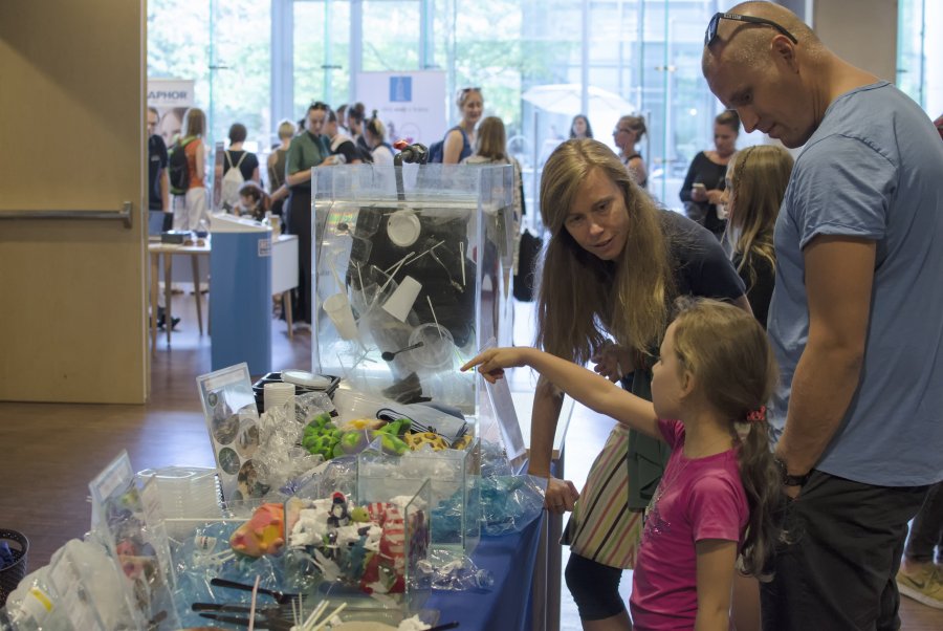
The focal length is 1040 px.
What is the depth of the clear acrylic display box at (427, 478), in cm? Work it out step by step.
Edge pixels: (357, 497), (477, 497)
True size ≈ 17.9 cm
Size in pixels = 477 - 357 = 120 px
Distance from the camera = focal length × true size / size in pixels = 1040 × 17.9 / 120 = 155.1 cm
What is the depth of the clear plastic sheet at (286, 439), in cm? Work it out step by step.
Edge pixels: (325, 394), (267, 492)
True size ≈ 20.5 cm
Size in pixels = √((325 - 267)² + (492 - 394)²) = 114 px
Distance from the camera = focal length × true size / size in pixels = 1040 × 20.5 / 114 = 187.0 cm
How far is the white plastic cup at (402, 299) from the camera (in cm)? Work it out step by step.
Edge pixels: (416, 280), (392, 316)
True size ≈ 9.5 cm
Size in pixels = √((416 - 392)² + (316 - 280)²) = 43 px
Distance from the camera = focal length × true size / size in pixels = 1040 × 9.5 / 43 = 229.8 cm
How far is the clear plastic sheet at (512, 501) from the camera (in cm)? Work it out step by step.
Edge pixels: (479, 505), (544, 505)
True size ≈ 10.9 cm
Size in pixels = 544 - 479 = 65 px
Distance from the camera = focal length × true size / size in pixels = 1040 × 10.9 / 65 = 174.4 cm
